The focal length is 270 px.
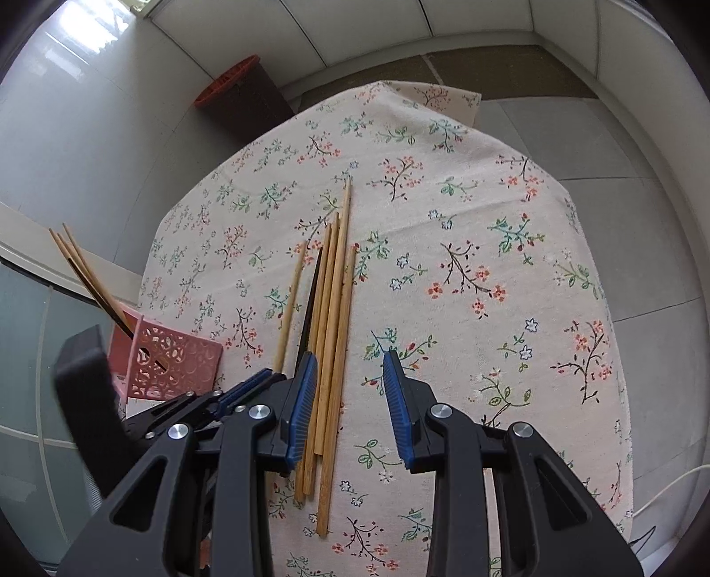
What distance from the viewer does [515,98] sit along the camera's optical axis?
490mm

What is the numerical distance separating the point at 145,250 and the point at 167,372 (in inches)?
20.54

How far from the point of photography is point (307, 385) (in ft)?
0.31

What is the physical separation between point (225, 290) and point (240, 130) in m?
0.74

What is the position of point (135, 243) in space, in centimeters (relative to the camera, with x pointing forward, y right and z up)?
(51.0, -52.6, 12.3)

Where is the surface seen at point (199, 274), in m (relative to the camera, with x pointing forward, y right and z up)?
(0.314, -0.193, 0.025)

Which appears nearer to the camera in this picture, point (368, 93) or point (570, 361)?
point (570, 361)

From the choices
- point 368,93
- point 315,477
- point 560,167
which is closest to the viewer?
point 315,477

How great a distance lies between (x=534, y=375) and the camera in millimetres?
139

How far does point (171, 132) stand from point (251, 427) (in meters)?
0.90

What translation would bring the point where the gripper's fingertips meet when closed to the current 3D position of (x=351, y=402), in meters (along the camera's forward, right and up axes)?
(0.056, 0.000, -0.041)

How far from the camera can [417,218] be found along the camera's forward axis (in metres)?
0.21

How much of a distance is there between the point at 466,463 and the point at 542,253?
6.44 inches

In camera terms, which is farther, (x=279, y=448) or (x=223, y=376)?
(x=223, y=376)

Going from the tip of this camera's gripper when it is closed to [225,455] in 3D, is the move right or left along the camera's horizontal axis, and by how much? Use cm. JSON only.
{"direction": "left", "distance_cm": 3.2}

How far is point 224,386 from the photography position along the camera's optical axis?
24.2 cm

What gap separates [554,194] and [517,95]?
628 millimetres

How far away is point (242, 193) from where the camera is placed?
317 millimetres

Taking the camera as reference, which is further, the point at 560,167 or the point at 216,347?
the point at 560,167

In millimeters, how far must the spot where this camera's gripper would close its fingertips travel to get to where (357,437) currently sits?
80

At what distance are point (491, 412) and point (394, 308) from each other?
10.0 cm

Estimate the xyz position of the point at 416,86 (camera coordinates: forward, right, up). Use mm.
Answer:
(291, 91, 287)

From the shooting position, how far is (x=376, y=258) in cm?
21.3

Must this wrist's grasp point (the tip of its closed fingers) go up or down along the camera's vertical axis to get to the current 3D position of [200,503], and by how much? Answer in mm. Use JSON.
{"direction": "down", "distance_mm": 22}

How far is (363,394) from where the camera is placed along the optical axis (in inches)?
7.24

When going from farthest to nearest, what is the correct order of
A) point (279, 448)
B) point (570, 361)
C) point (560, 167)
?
point (560, 167)
point (570, 361)
point (279, 448)

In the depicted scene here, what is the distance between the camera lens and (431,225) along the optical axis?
20.1 cm
